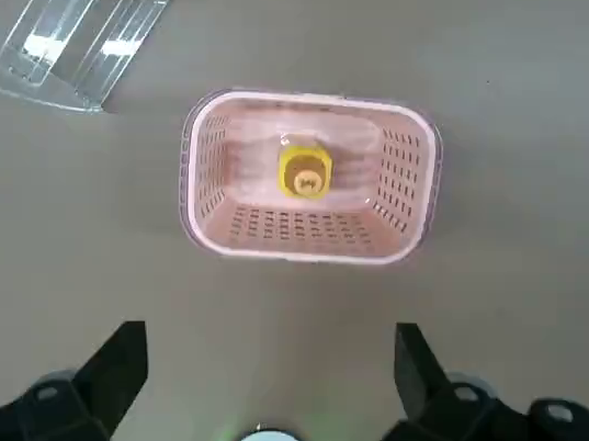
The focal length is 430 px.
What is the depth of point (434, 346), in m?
0.748
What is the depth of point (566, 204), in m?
0.703
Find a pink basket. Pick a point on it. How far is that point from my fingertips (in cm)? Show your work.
Where the fingertips would meet: at (273, 329), depth ≈ 15.6 cm
Pink basket: at (373, 217), depth ≈ 63.4 cm
Forward = object depth - fingertip depth = 63.4 - 15.6 = 47.8 cm
Right of the fingertips ≈ 12.4 cm
Down from the fingertips ≈ -1.2 cm
Straight-line distance = √(forward² + right² + down²) = √(47.8² + 12.4² + (-1.2)²) = 49.4 cm
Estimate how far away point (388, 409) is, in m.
0.772
